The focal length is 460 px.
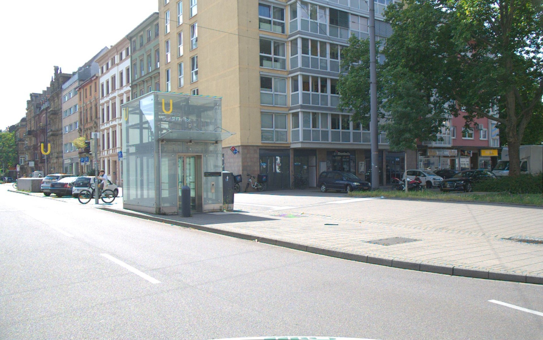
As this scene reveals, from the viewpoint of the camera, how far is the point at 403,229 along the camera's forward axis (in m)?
12.6

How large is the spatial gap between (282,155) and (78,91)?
172 ft

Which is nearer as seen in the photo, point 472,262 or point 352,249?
point 472,262

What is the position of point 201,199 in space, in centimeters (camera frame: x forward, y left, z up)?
(1756, 285, -119)

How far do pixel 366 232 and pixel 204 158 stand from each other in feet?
26.4

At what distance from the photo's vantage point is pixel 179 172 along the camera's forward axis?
16.9 m

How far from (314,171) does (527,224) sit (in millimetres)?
25850

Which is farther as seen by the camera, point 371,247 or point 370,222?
point 370,222

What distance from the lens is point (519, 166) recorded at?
3293 cm

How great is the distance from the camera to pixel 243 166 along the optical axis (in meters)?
33.6

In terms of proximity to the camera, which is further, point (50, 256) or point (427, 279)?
point (50, 256)

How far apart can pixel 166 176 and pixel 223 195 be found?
2655 millimetres

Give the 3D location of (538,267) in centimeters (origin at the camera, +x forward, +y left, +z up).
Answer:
(740, -426, -154)

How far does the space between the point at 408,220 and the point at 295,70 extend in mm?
23080

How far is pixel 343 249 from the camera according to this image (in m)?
9.08

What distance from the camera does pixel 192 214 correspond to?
1549 centimetres

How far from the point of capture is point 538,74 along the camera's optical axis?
32.2m

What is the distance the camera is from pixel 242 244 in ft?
34.2

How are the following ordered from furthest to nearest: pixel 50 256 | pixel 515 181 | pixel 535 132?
pixel 535 132
pixel 515 181
pixel 50 256

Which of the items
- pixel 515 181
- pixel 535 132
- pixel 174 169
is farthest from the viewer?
pixel 535 132

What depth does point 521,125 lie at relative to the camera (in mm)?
29539

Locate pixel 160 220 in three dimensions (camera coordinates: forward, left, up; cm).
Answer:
(1500, 379, -167)

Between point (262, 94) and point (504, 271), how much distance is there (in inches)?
1144
